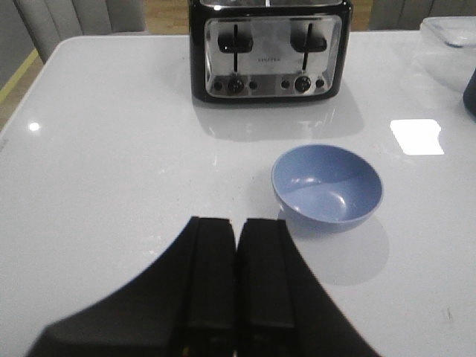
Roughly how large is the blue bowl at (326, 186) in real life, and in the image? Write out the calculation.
Real size ≈ 13.2 cm
Edge pixels: (273, 169), (378, 205)
Size in the image = √((378 - 273)² + (205 - 169)²) = 111 px
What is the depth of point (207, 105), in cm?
65.8
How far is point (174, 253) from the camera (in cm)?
9.3
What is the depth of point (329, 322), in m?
0.074
